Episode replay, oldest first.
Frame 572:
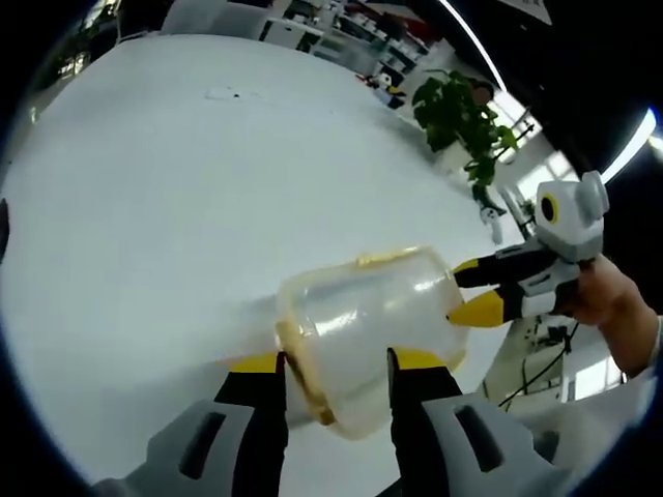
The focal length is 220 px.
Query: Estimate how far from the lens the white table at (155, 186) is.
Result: ~15.8 cm
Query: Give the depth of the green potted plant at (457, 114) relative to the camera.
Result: ~43.6 cm
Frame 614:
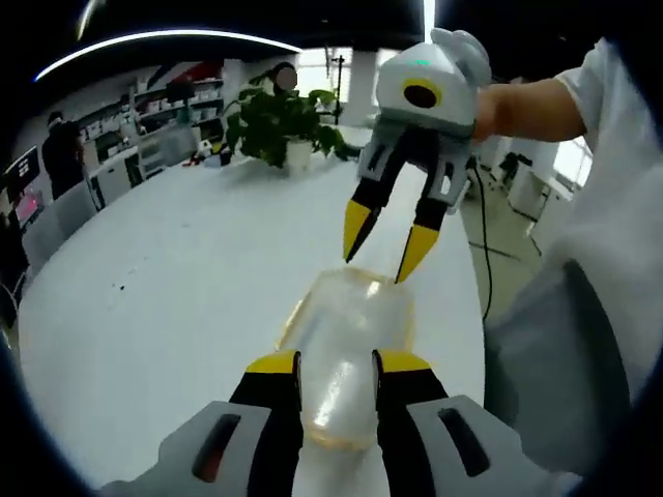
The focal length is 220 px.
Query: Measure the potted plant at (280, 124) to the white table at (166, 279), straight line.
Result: ~46.8 cm
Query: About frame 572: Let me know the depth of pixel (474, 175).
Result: ~54.6 cm
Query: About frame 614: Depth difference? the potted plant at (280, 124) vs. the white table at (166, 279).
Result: ~22.2 cm
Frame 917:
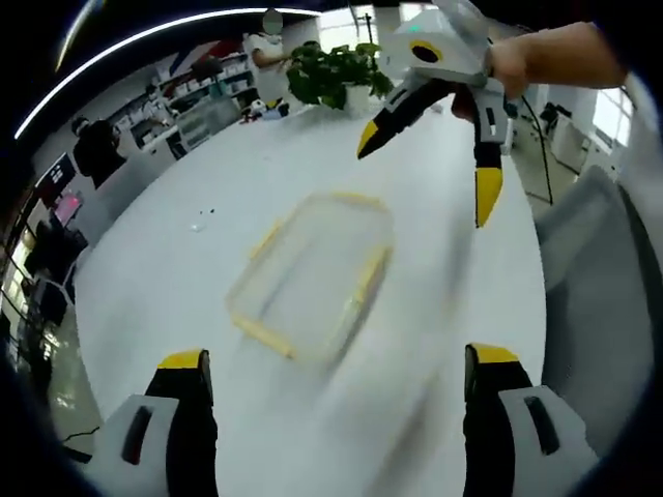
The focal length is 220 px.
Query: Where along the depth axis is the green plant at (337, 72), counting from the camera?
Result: ~50.6 cm
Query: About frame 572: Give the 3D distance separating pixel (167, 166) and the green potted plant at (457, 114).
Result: ~62.5 cm
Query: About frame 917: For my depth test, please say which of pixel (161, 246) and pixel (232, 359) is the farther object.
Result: pixel (161, 246)
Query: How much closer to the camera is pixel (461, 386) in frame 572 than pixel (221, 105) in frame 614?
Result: 398.9 cm
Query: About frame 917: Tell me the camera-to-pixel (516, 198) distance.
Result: ~31.8 cm
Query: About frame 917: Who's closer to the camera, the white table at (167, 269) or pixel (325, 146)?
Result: the white table at (167, 269)
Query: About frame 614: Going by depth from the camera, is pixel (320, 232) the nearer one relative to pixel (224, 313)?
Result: no
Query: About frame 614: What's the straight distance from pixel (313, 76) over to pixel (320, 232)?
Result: ~582.6 cm
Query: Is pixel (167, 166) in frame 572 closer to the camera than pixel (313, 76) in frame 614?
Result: yes
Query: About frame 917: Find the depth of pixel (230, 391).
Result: ~18.2 cm
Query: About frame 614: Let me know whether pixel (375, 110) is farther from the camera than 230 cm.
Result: yes
